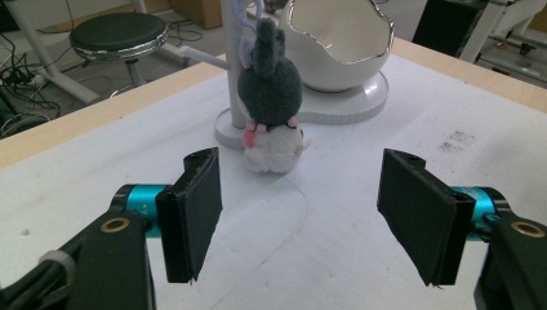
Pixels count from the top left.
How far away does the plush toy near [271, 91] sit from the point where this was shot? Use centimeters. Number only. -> 22.1
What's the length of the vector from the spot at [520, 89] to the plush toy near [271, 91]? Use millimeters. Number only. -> 438
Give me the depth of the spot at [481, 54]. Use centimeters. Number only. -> 165.1
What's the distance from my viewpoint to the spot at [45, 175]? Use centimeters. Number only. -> 26.4
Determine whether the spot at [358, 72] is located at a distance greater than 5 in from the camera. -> Yes
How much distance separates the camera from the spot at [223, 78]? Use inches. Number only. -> 15.4
